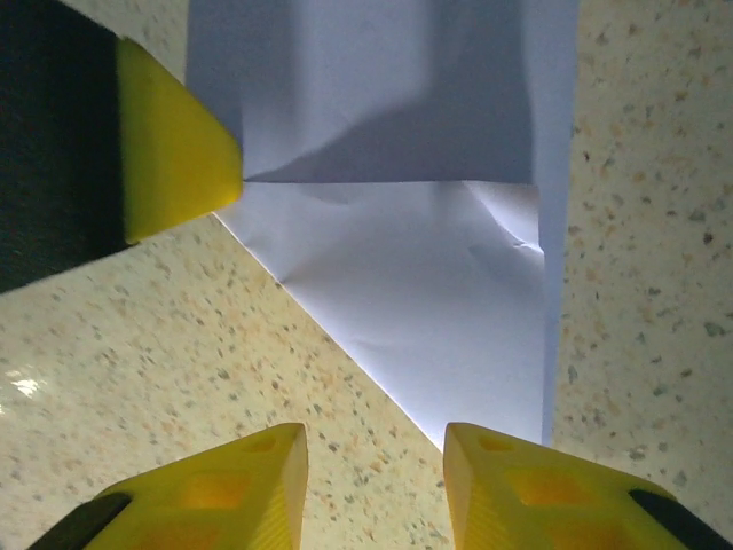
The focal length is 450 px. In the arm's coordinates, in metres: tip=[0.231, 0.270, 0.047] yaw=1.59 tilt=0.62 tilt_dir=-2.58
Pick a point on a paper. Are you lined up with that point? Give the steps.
Paper: pixel (378, 114)
Where the gripper would land if lowered vertically: (420, 408)
Error right in the image ≈ -0.009 m
Error up in the image ≈ 0.085 m
Image right, in the arm's axes = (cos(yaw), sin(yaw)) = (cos(1.59), sin(1.59)) = (-0.019, 1.000)
Image up, in the arm's axes = (-sin(yaw), cos(yaw)) = (-1.000, -0.019)
Move = error right * image right + error up * image up = -0.009 * (-0.019, 1.000) + 0.085 * (-1.000, -0.019) = (-0.085, -0.011) m
Goal = tip + move = (0.231, 0.270) + (-0.085, -0.011) = (0.146, 0.259) m
Distance to move = sqrt((-0.085)^2 + (-0.011)^2) = 0.086 m
Lined up (within 0.02 m)? 0.086 >= 0.02, so no
